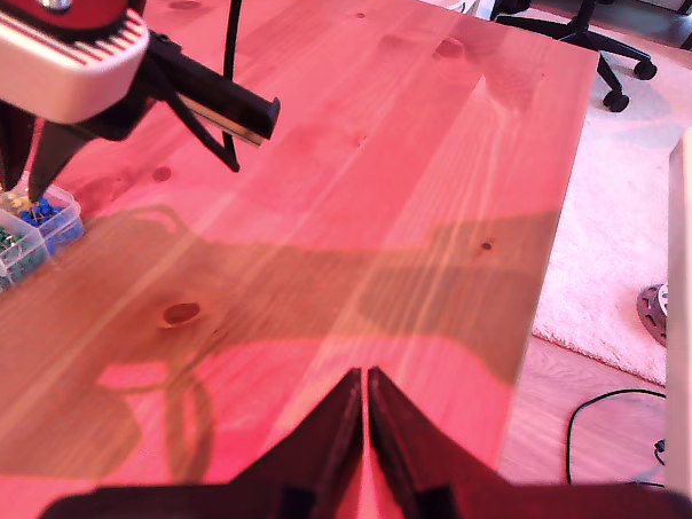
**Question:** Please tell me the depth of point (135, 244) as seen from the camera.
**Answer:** Approximately 26.2 cm.

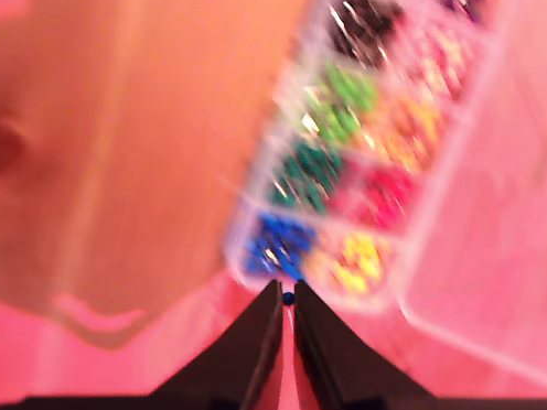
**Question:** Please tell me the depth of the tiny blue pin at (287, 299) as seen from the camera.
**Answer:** Approximately 12.3 cm.

